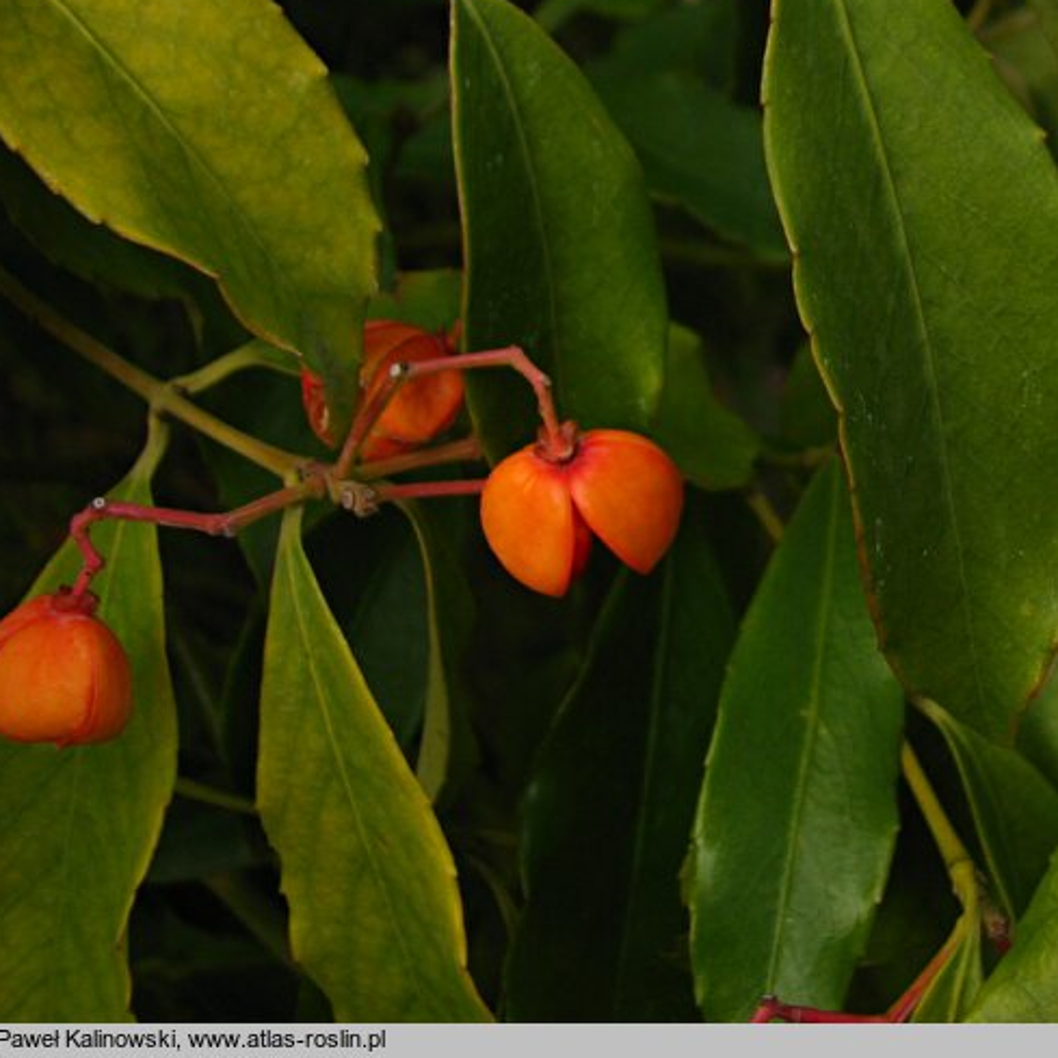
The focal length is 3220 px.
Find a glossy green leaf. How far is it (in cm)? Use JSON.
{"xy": [933, 301], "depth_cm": 25.3}
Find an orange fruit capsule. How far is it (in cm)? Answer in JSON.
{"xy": [580, 507], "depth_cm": 25.3}
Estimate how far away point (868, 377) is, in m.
0.248
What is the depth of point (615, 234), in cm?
26.9
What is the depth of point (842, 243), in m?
0.250
